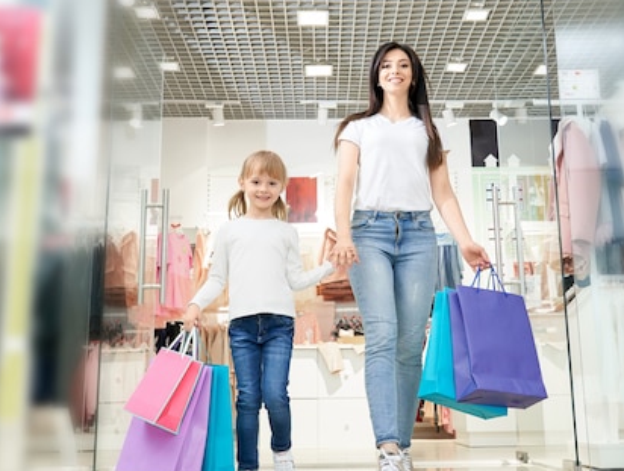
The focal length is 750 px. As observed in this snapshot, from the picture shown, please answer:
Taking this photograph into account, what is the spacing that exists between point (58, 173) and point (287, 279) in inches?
32.2

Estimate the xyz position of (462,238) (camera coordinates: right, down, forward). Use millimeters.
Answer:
(453, 9, 2252)

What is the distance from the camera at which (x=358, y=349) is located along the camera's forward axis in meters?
4.67

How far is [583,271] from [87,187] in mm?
1743

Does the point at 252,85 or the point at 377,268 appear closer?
the point at 377,268

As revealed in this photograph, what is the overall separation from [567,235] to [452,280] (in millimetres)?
2125

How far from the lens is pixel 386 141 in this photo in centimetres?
226

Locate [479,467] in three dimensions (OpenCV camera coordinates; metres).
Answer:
(0.71, 0.98, 3.20)

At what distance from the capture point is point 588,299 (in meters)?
2.68

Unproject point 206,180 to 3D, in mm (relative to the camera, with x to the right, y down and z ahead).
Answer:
(-795, -414, 5735)

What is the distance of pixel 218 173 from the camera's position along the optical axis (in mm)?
5758

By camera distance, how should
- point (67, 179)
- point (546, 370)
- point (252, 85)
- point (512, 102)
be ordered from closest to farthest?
1. point (67, 179)
2. point (546, 370)
3. point (512, 102)
4. point (252, 85)

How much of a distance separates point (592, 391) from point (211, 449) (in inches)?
53.3

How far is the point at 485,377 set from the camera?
2.05 m

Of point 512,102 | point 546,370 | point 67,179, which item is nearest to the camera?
point 67,179

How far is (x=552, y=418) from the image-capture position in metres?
3.13

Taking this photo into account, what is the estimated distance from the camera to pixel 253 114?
19.4 ft

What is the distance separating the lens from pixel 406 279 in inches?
86.7

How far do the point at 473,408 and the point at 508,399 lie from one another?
150mm

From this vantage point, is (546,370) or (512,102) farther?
(512,102)

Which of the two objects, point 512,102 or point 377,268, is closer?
point 377,268

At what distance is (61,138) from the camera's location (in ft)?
6.86

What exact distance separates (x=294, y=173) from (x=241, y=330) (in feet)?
11.2
